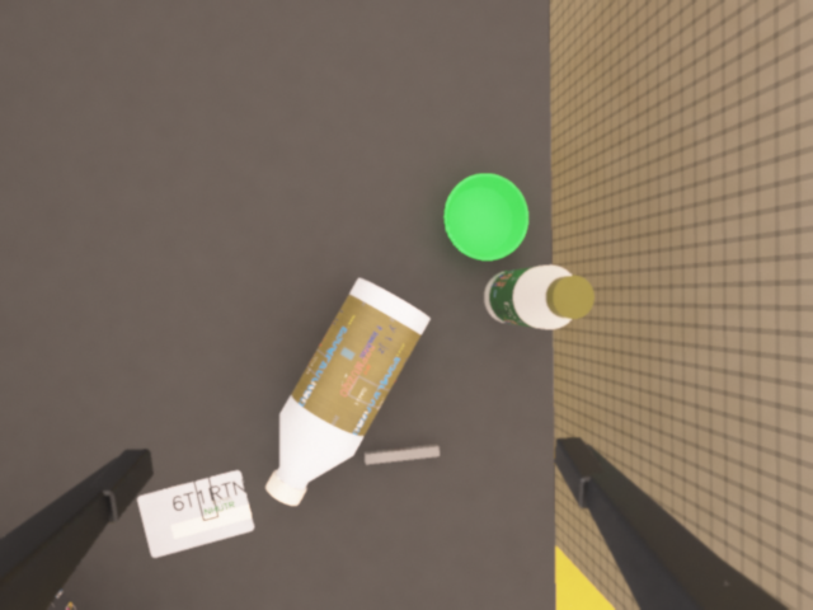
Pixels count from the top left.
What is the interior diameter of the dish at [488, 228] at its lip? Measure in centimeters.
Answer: Approx. 7.1 cm
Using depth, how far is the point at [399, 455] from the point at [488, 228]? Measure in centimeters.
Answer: Approx. 21.9 cm
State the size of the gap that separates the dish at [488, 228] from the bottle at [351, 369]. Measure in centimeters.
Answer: Approx. 6.6 cm
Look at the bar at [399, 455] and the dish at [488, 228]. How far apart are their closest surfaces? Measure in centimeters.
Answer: Approx. 17.0 cm
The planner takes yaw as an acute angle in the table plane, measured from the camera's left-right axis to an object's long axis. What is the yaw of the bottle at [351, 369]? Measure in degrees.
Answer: Approx. 60 deg
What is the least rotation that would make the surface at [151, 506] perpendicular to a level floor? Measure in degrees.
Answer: Approx. 90 deg
